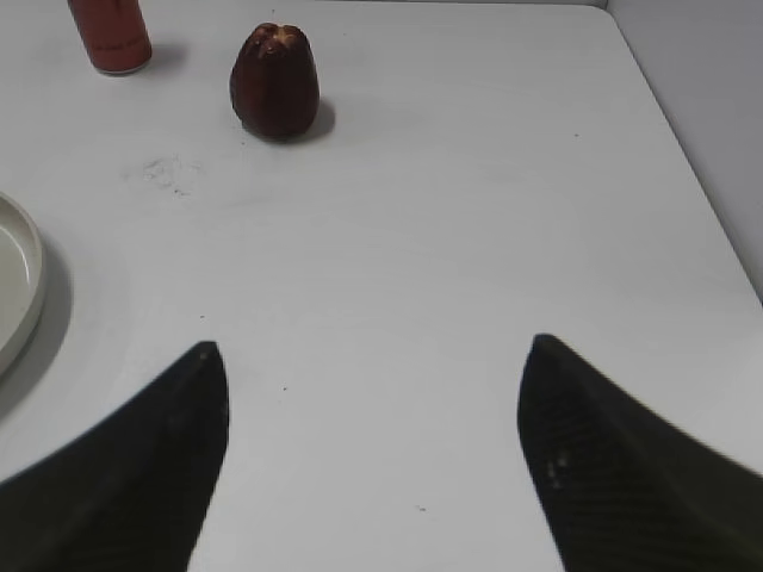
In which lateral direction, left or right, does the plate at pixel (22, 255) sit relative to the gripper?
left
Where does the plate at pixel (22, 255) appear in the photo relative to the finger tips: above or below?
above
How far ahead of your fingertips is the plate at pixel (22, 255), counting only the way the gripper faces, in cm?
25.6 centimeters
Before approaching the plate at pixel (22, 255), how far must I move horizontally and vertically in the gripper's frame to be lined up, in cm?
22.5 centimeters left, 7.9 centimeters down
